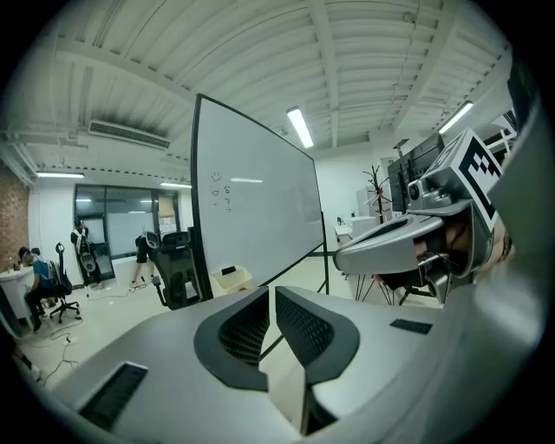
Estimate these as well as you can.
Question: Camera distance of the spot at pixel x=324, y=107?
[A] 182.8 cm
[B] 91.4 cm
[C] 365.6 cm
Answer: A

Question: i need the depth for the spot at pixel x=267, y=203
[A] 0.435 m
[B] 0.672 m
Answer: B

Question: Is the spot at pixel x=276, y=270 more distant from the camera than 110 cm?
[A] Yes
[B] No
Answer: B

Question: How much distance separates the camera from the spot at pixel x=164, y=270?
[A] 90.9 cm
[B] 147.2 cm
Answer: A

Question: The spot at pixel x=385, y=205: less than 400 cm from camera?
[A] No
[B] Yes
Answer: B

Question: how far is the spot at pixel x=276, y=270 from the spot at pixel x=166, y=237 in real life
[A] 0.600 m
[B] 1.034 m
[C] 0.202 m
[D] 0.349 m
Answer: B

